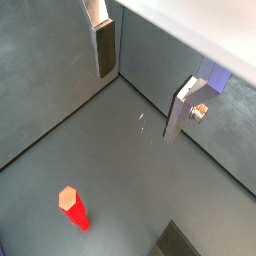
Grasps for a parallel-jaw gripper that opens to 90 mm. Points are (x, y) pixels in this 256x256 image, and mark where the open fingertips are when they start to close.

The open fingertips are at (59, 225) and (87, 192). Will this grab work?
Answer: Yes

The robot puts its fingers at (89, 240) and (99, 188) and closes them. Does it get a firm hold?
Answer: No

